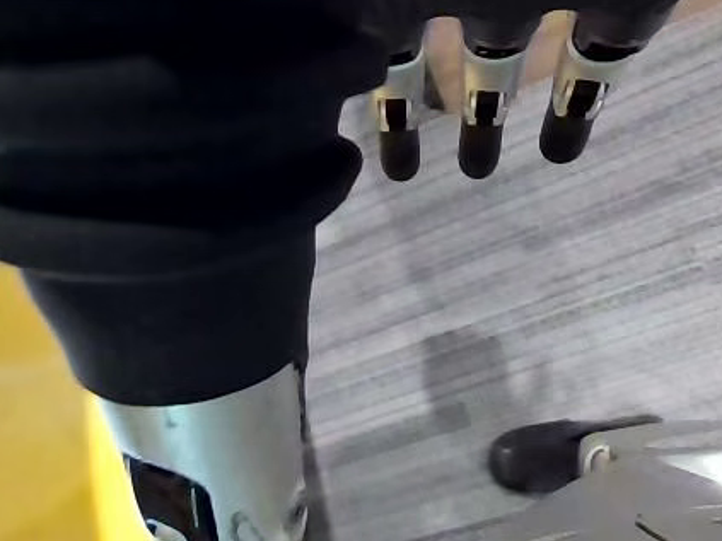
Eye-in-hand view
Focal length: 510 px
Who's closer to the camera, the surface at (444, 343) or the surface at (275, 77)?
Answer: surface at (275, 77)
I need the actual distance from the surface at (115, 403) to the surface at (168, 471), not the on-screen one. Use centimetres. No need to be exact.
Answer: 2
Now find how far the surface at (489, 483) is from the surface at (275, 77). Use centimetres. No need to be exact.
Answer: 56
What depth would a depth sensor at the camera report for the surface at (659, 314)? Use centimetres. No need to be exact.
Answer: 53
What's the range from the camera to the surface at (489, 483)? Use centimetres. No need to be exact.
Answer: 54
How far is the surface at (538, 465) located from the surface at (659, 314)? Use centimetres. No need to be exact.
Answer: 21
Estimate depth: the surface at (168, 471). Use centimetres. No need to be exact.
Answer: 11
